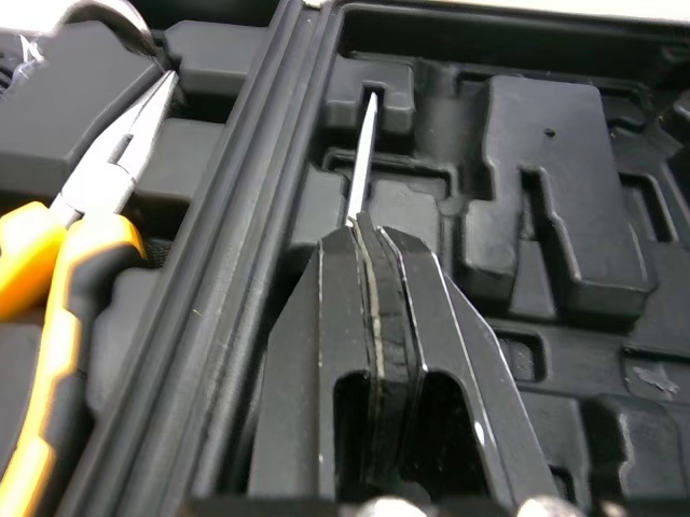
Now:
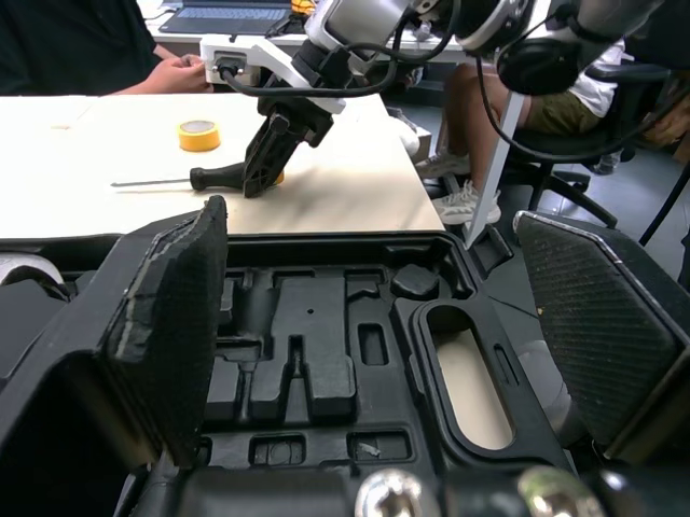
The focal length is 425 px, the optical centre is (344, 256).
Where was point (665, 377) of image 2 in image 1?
on the gripper
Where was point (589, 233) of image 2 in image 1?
moved
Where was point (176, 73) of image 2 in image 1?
out of view
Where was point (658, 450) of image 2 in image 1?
on the gripper
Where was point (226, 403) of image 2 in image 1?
hidden
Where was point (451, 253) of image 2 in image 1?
out of view
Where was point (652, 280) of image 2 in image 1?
on the gripper
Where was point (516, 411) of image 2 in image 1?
out of view
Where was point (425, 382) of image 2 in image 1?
out of view
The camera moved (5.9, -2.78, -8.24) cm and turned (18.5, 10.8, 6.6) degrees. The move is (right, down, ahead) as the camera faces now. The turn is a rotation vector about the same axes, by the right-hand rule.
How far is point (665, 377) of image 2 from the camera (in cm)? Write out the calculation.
Match in image 1: it moves with the camera, so can't triangulate
Estimated depth ~ 5.8 cm
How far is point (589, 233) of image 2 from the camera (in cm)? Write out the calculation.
Match in image 1: it moved, so can't triangulate
Estimated depth ~ 7.6 cm
